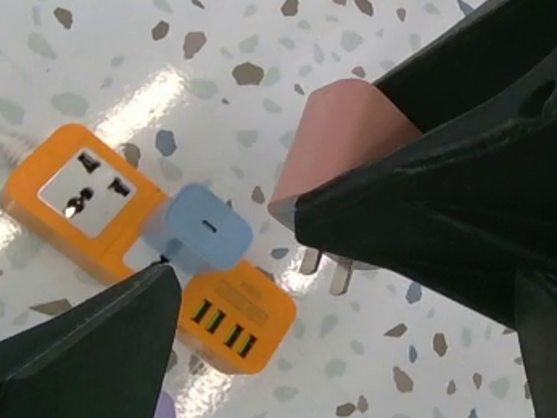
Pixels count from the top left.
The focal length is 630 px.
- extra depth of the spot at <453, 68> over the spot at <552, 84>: 6.6cm.
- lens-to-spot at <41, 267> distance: 33.9cm.
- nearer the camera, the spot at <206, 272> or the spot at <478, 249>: The spot at <478, 249>.
